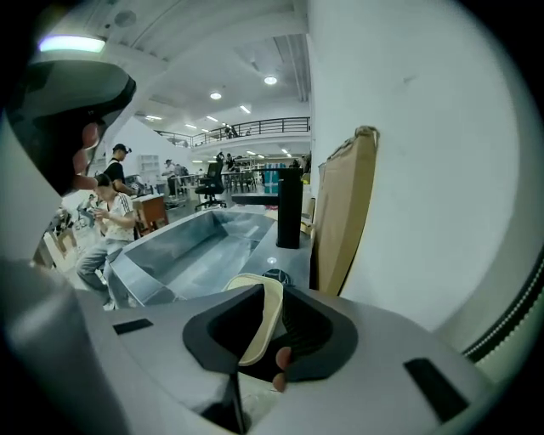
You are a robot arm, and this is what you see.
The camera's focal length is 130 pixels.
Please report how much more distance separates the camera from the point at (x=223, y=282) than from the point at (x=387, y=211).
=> 27.9 centimeters
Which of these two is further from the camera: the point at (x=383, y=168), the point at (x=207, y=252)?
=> The point at (x=207, y=252)
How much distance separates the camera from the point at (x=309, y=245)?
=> 30.6 centimeters
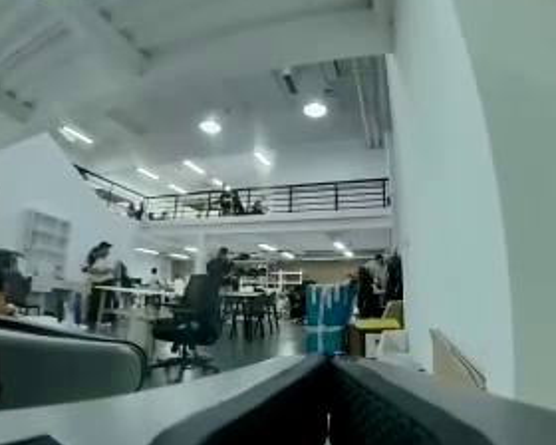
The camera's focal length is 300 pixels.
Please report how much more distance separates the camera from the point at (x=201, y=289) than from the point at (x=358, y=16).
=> 123.3 centimeters
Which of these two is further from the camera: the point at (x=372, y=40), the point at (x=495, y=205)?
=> The point at (x=372, y=40)
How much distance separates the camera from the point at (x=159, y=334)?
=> 270.9 centimeters
